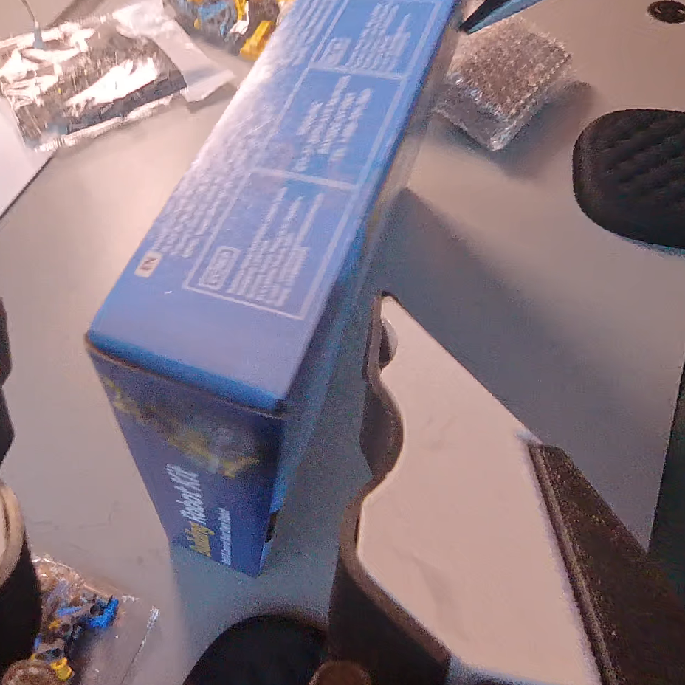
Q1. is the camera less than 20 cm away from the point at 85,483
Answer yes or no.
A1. No

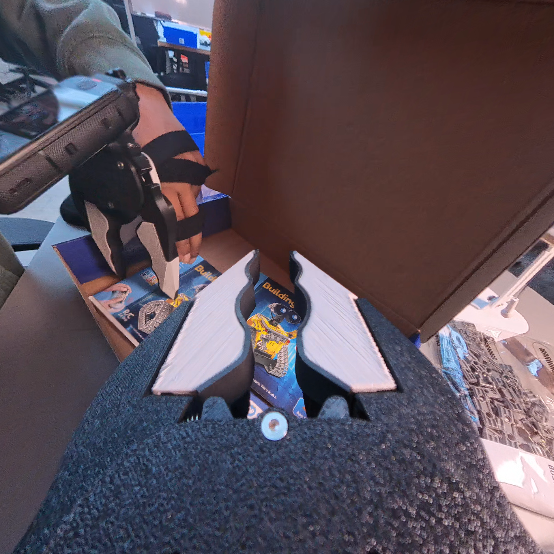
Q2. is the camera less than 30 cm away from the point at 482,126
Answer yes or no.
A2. Yes

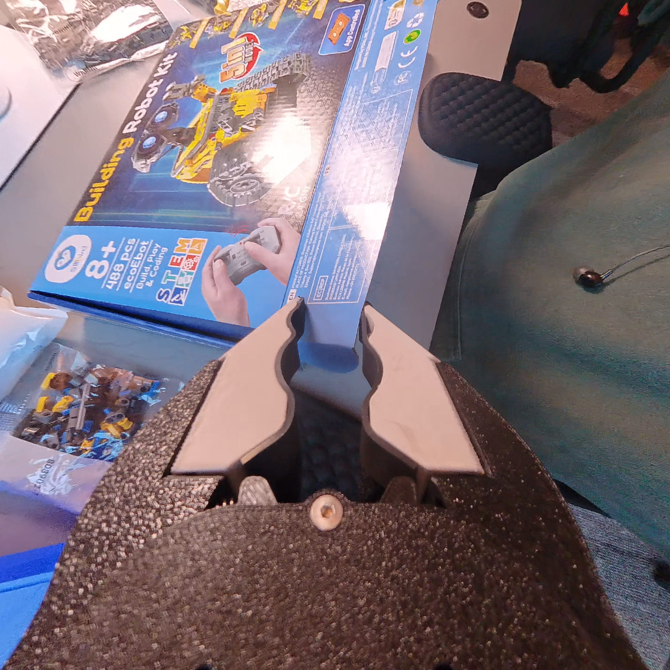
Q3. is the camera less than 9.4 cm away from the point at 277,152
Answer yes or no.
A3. No

